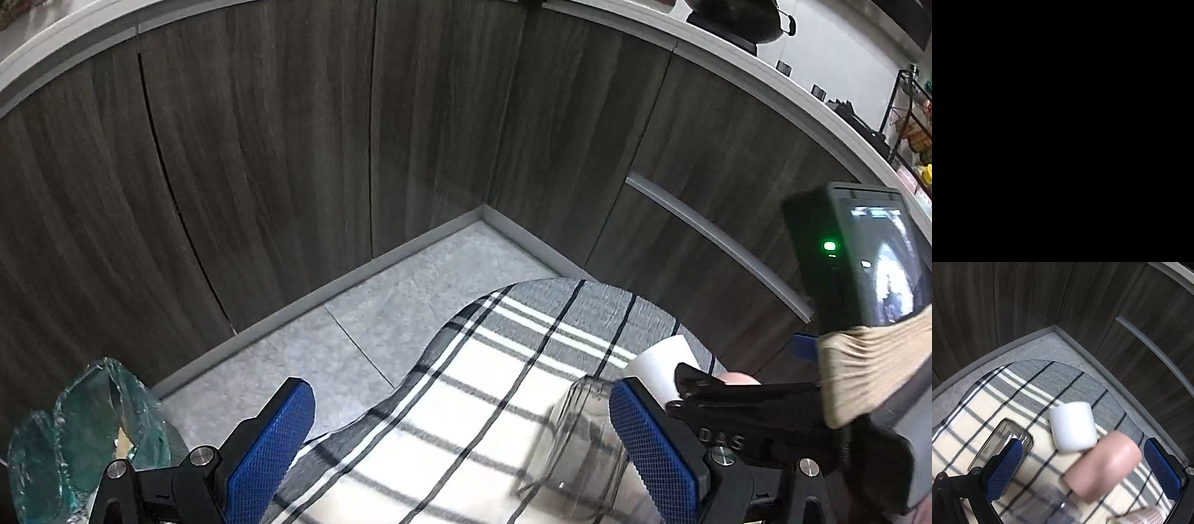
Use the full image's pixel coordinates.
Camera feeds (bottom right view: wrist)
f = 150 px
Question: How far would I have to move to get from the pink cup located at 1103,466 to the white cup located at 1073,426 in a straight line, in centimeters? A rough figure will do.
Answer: 7 cm

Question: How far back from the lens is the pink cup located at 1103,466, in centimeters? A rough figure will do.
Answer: 17 cm

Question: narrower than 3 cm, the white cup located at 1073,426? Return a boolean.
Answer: False

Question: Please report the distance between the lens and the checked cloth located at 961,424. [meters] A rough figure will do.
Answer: 0.19 m

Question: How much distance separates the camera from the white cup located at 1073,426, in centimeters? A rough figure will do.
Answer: 19 cm

